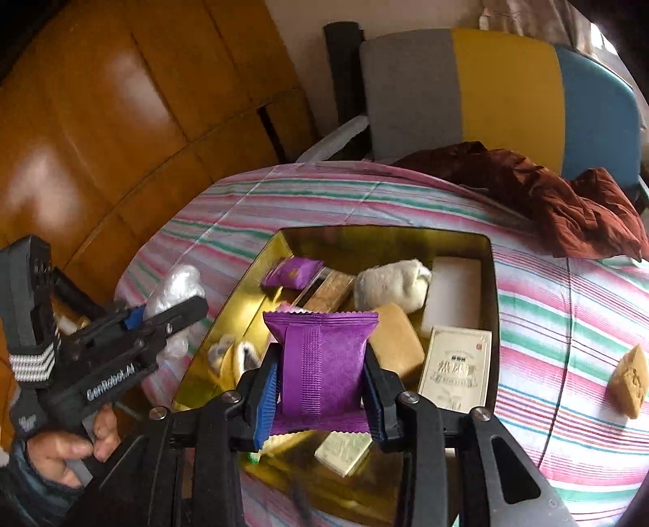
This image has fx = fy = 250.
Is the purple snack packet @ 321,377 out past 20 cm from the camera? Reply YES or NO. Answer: NO
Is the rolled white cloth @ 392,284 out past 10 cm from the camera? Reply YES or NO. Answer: YES
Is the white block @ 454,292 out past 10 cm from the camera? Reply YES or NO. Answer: YES
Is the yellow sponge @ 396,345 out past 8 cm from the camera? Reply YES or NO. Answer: YES
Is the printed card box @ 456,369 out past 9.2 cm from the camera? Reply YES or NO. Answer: YES
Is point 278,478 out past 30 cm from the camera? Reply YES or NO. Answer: NO
